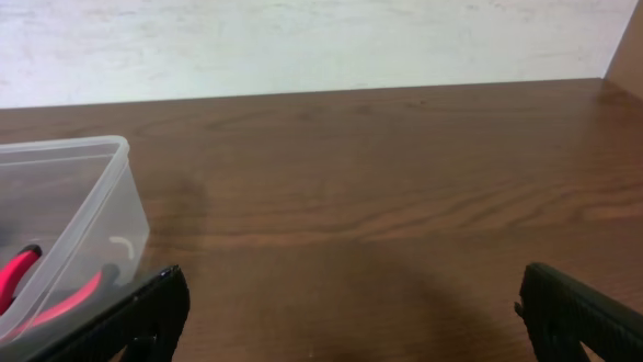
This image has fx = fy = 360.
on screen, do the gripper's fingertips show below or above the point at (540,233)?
below
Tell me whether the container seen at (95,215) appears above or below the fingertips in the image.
above
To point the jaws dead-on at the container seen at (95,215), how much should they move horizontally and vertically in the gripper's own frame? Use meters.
0.164 to the left, 0.055 down
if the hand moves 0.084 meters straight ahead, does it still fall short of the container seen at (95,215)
yes
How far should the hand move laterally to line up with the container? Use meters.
0.164 to the left
